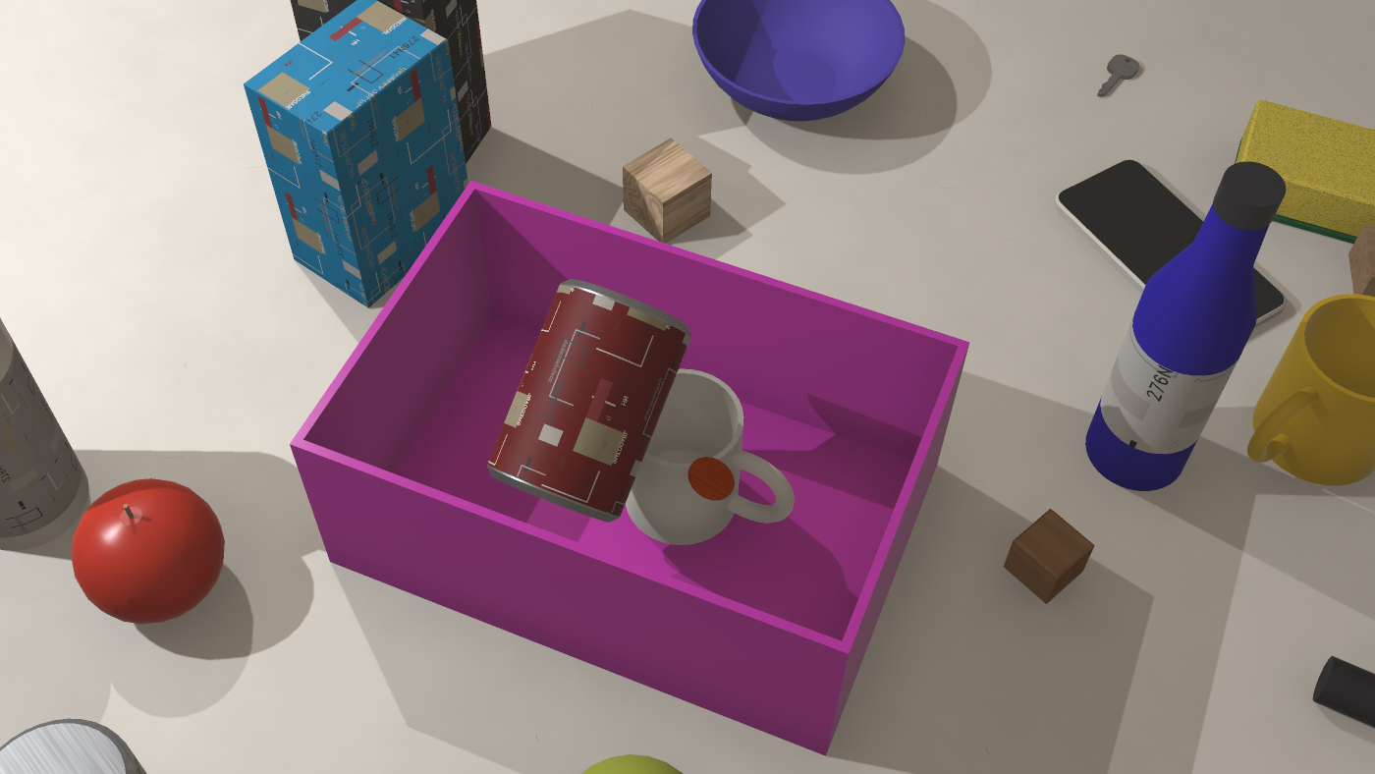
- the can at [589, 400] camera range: 77 centimetres
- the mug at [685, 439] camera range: 91 centimetres
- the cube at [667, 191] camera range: 100 centimetres
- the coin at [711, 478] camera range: 81 centimetres
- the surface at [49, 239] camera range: 102 centimetres
